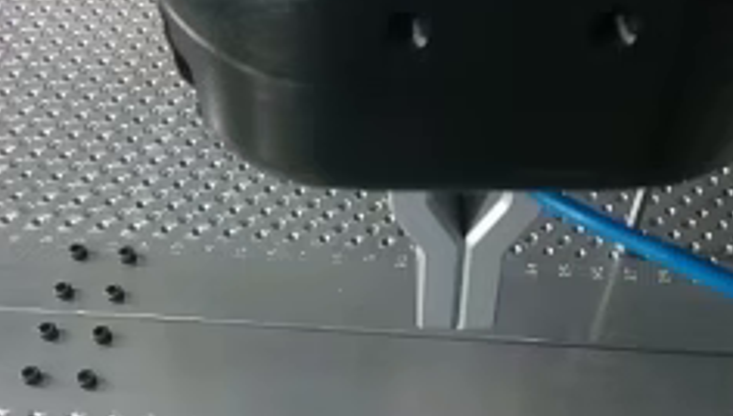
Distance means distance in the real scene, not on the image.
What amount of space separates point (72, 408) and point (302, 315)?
136 mm

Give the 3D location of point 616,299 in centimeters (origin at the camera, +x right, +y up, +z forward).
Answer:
(14.9, -5.5, 55.7)

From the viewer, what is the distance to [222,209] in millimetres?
607

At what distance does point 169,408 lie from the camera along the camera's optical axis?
1.655ft

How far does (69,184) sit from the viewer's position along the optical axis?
24.49 inches

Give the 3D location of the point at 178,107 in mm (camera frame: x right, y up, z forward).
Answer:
(-133, 71, 676)

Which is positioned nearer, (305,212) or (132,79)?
(305,212)

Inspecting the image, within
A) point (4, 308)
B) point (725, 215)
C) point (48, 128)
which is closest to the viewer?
point (4, 308)

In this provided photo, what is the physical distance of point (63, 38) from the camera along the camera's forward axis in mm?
729

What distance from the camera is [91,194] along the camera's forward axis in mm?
616

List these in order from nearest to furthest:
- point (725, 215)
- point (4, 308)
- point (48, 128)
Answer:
point (4, 308) < point (725, 215) < point (48, 128)

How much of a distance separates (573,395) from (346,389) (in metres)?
0.125

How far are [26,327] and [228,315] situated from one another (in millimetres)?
114

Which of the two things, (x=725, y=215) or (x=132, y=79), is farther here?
(x=132, y=79)

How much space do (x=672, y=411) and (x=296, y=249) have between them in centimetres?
23.9

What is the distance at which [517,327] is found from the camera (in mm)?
542

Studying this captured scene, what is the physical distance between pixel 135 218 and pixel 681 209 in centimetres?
35.0

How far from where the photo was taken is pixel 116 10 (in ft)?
2.474

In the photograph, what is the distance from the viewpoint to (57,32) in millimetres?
735

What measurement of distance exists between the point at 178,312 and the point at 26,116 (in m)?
0.213

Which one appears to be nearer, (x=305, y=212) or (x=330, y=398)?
(x=330, y=398)

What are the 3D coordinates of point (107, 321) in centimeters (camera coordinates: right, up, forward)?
(-15.0, -6.6, 54.5)

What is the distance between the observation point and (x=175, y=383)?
516 millimetres
